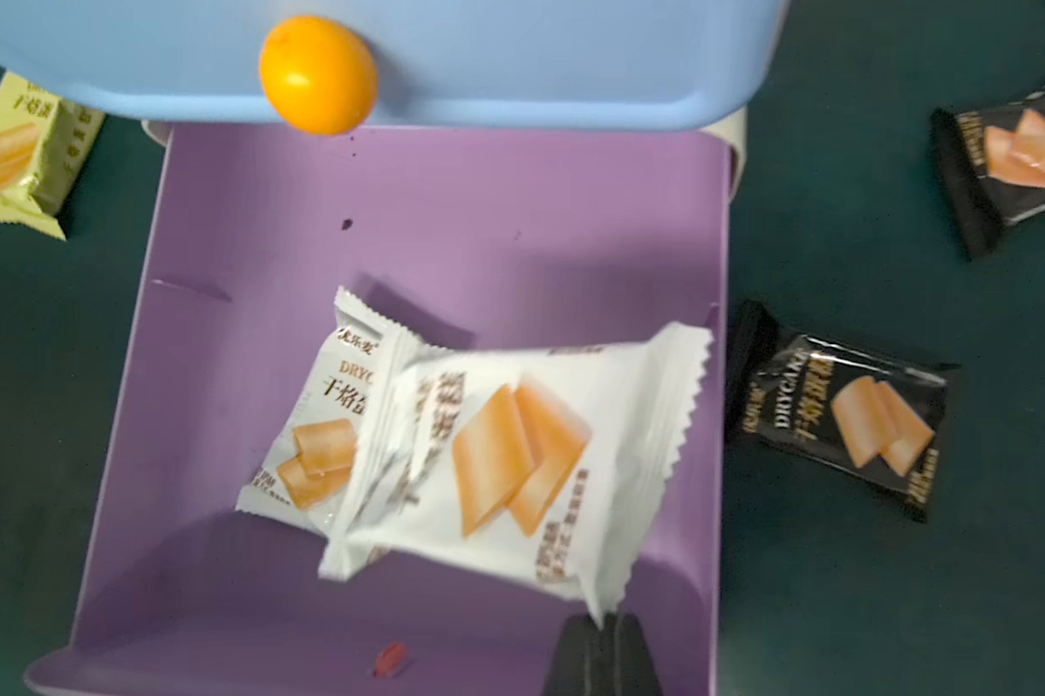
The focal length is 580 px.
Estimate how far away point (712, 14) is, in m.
0.114
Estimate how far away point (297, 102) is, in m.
0.124
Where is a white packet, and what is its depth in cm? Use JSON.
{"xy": [306, 472], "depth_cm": 22.4}
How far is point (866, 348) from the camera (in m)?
0.211
